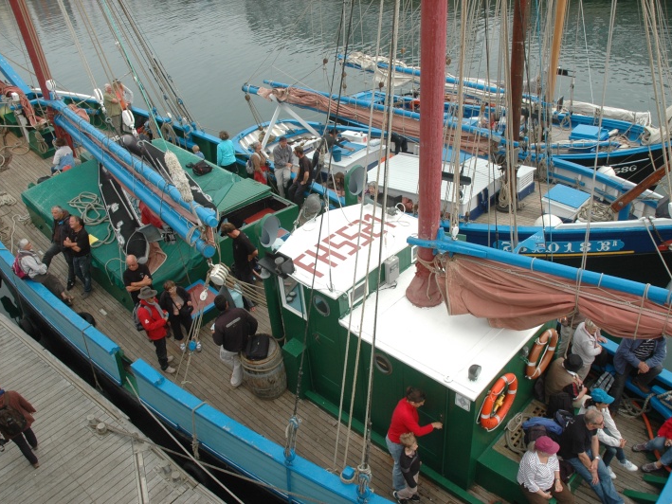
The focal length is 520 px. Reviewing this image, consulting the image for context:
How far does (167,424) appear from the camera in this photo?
8081 millimetres

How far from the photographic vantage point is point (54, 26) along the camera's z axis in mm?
41331

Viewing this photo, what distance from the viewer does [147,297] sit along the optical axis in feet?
24.9

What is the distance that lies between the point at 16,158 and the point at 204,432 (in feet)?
38.9

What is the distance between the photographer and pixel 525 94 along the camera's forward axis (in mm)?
18693

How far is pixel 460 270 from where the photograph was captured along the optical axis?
5743mm

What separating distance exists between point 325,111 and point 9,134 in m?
9.76

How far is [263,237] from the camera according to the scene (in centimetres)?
688

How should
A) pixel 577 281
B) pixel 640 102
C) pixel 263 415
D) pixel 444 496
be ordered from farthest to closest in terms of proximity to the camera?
pixel 640 102, pixel 263 415, pixel 444 496, pixel 577 281

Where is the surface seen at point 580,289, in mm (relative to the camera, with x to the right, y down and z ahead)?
(2353, 360, 4982)

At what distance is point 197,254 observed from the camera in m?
9.40

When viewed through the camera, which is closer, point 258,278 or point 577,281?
point 577,281

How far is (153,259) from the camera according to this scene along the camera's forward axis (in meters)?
9.28

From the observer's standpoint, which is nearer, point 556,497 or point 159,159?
point 556,497

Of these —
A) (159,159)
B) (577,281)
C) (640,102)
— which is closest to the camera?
(577,281)

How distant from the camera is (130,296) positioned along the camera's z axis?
924cm

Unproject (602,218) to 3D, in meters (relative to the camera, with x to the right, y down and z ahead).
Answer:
(5.92, -0.75, 11.49)

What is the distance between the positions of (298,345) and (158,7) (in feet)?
158

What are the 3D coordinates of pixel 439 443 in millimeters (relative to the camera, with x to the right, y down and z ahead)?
(1202, 2229, 6064)

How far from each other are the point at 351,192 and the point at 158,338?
364 centimetres

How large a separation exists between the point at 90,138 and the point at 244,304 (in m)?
4.91

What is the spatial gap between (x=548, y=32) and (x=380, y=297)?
914 cm

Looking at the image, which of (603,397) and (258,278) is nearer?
(603,397)
